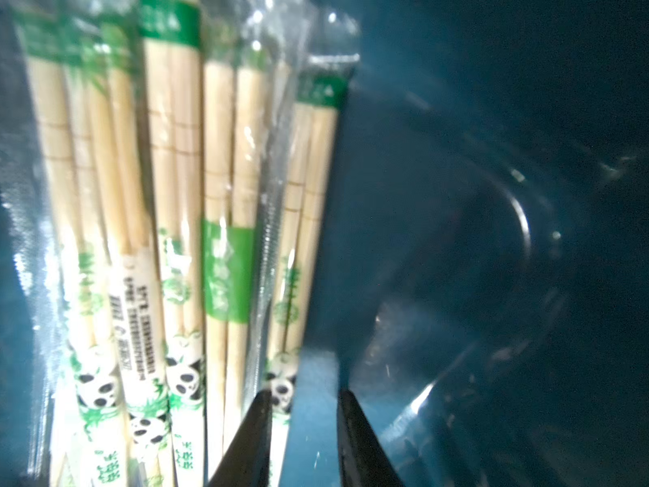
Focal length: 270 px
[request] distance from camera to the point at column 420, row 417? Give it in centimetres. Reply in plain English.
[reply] 9 centimeters, roughly.
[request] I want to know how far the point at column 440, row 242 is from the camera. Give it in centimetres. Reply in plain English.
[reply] Around 7 centimeters.
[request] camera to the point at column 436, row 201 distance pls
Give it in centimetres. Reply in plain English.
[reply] 7 centimeters or so.
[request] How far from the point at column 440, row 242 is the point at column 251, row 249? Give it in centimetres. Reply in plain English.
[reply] Roughly 5 centimeters in a straight line.
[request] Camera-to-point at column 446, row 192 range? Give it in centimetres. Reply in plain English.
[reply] Roughly 7 centimeters from the viewpoint.
